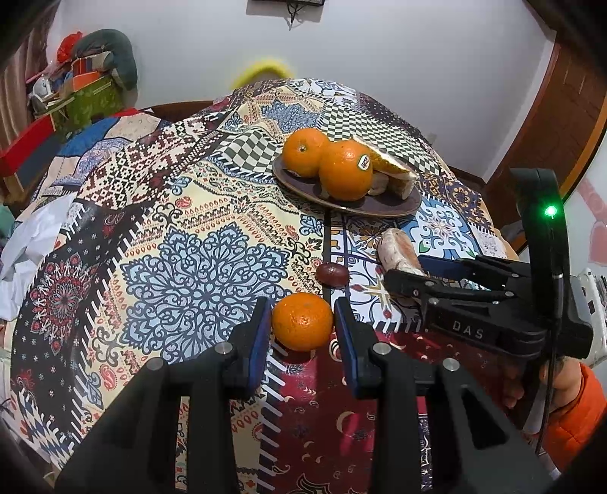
**distance the small dark red fruit near 331,274 and the patterned tablecloth near 189,243**
0.118 m

**Could you tell me whether the small dark red fruit near 331,274 would fit into a gap 0.01 m wide?**
No

